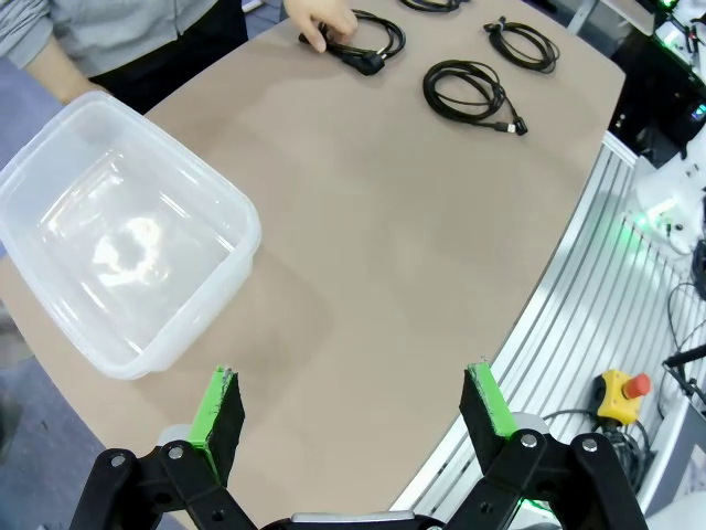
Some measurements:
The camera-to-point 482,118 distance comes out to 56.4 centimeters.
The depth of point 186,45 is 58.9 centimeters.
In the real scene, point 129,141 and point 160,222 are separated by 11.4 centimeters, point to point.
